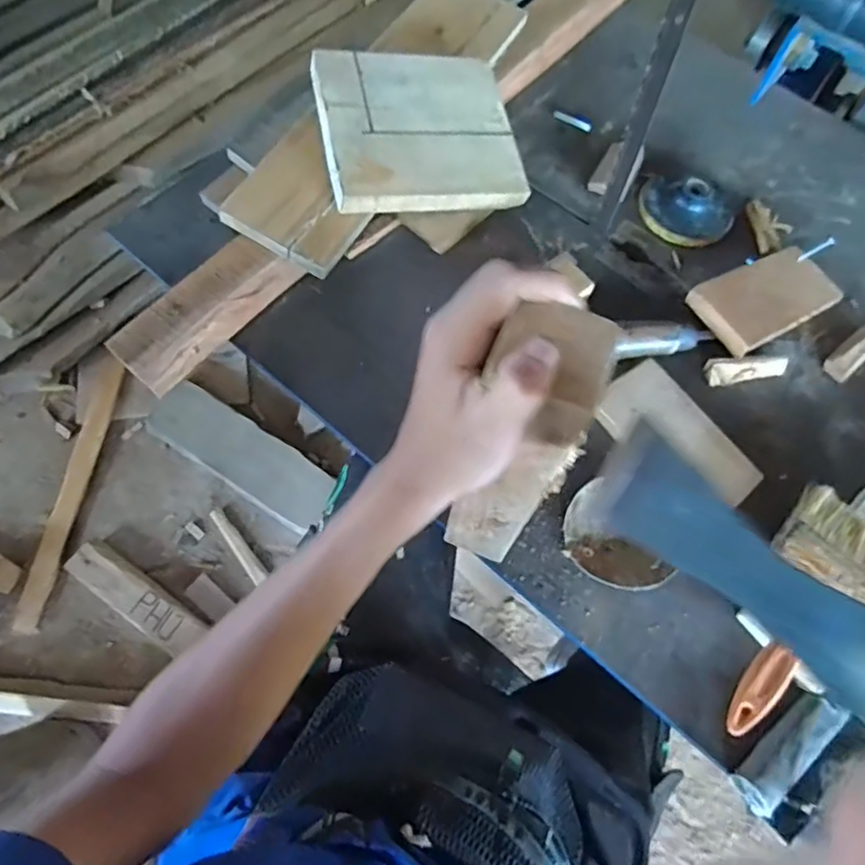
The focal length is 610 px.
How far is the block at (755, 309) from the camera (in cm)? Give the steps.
Opposite edges: (706, 327), (818, 267)
Physical size ≈ 11.5 cm
Apparent size = √((818 - 706)² + (327 - 267)²) = 127 px
Depth = focal length × physical size / apparent size = 610 × 11.5 / 127 = 55.2 cm
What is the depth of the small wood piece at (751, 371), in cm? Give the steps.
Opposite edges: (703, 373), (787, 367)
Physical size ≈ 7.3 cm
Apparent size = √((787 - 703)² + (373 - 367)²) = 84 px
Depth = focal length × physical size / apparent size = 610 × 7.3 / 84 = 53.0 cm
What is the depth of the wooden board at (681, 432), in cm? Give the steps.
Opposite edges: (615, 379), (737, 506)
Physical size ≈ 14.2 cm
Apparent size = √((737 - 615)² + (506 - 379)²) = 176 px
Depth = focal length × physical size / apparent size = 610 × 14.2 / 176 = 49.2 cm
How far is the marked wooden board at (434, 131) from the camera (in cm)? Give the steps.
Opposite edges: (320, 131), (512, 132)
Physical size ≈ 17.5 cm
Apparent size = √((512 - 320)² + (132 - 131)²) = 192 px
Depth = focal length × physical size / apparent size = 610 × 17.5 / 192 = 55.6 cm
